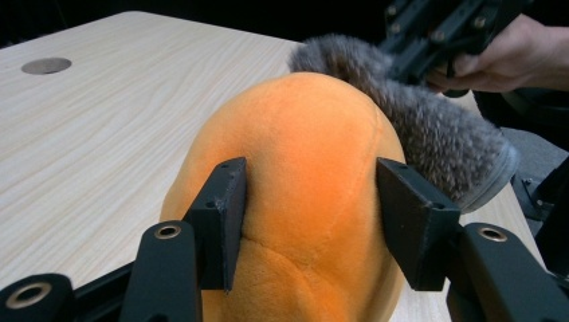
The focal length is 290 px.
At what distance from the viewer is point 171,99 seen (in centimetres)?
31.5

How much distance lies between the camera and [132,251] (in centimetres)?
17.8

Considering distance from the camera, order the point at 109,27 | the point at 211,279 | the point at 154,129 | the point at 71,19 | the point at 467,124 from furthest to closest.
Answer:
1. the point at 71,19
2. the point at 109,27
3. the point at 154,129
4. the point at 467,124
5. the point at 211,279

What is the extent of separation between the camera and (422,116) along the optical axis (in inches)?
6.00

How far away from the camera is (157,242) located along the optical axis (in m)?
0.062

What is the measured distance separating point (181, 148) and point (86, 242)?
4.06 inches

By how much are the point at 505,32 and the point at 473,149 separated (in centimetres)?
10.9

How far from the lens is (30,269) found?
0.542 feet

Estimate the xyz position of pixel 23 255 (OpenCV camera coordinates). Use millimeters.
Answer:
(-154, 56, 171)

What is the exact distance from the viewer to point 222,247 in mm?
72

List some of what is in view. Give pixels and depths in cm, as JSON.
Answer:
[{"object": "ball", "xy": [309, 141], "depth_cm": 9.4}]

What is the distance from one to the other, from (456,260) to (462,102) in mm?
374

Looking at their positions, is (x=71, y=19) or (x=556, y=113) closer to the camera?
(x=556, y=113)

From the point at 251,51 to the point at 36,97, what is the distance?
0.267 meters

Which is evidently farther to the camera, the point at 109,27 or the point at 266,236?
the point at 109,27

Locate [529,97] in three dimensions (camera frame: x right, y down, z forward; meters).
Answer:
(0.255, -0.067, 0.301)

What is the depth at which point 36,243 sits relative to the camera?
177 millimetres

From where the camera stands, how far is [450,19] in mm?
176
